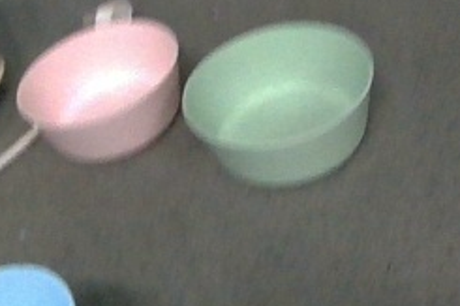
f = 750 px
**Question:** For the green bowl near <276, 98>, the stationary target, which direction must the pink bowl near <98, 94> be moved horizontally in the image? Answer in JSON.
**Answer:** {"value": "right"}

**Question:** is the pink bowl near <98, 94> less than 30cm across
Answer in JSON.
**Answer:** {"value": true}

